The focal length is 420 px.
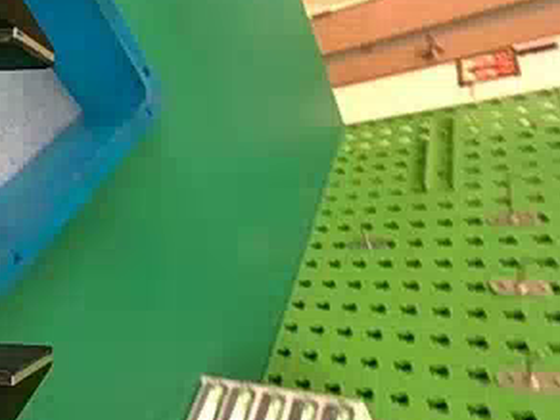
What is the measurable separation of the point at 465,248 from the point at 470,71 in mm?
918

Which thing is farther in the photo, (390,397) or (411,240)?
(411,240)

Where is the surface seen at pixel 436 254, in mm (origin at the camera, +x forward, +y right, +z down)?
(758, 276, 78)

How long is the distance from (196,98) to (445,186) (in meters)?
0.553

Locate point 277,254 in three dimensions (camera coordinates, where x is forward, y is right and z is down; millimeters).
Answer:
(775, -7, 82)

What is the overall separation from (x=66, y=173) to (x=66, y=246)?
0.121m

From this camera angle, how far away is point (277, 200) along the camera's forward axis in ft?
2.583

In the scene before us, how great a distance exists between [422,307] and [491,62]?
1.092 m

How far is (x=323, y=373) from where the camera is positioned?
2.181 feet

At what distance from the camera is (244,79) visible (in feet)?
2.347

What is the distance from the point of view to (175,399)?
0.508m

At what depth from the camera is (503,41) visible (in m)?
1.793

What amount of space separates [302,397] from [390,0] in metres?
2.002

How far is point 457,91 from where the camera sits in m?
1.303

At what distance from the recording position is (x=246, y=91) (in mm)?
721

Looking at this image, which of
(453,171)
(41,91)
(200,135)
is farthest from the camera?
(453,171)

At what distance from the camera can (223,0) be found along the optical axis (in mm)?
673

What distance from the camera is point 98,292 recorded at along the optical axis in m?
0.420

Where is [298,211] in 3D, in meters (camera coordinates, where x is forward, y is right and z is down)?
(0.867, 0.036, 0.004)

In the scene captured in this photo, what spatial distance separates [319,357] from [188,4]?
1.914 ft

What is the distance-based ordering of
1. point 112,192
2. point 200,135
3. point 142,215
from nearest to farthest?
point 112,192 → point 142,215 → point 200,135

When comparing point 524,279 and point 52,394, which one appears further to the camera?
point 524,279

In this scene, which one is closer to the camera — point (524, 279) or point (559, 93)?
point (524, 279)
